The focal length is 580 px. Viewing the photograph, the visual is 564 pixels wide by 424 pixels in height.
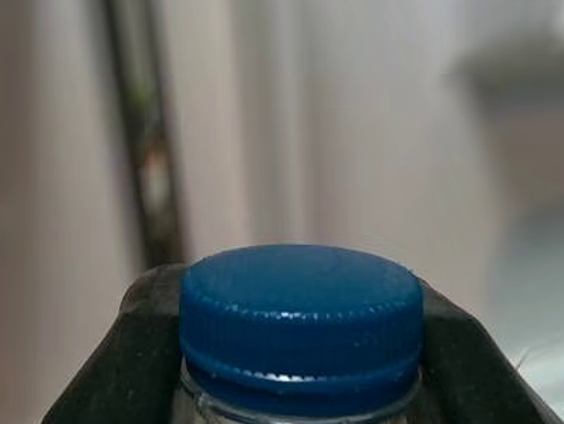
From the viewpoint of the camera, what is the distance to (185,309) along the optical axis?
66 mm

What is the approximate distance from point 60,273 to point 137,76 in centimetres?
14.8

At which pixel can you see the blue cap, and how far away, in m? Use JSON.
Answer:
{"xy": [301, 326], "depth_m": 0.059}

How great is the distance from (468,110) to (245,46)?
12.3 centimetres

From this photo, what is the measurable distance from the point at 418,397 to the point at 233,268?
27 mm

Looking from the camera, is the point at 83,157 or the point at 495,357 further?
the point at 83,157

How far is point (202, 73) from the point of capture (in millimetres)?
296

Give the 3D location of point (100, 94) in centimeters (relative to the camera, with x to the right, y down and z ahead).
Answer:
(-10.3, -6.7, 32.3)

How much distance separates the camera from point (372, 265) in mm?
77

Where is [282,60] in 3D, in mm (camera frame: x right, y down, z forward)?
(0, -77, 299)

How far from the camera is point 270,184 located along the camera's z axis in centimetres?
32.4

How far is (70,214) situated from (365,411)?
323mm

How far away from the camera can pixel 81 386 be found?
0.06 m

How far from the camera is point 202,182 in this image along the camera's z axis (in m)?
0.32

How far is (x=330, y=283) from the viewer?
0.226ft

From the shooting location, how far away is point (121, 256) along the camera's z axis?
0.35 meters
